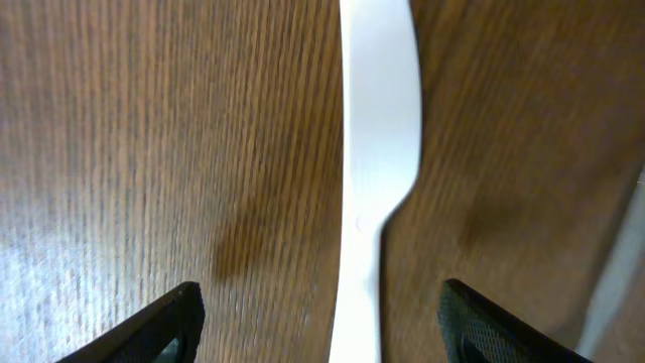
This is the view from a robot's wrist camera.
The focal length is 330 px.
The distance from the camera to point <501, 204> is 108 mm.
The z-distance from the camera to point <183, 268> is 102 mm.
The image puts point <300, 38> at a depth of 85 mm.
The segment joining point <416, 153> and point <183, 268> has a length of 80 mm.
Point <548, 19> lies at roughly 92 mm from the camera.
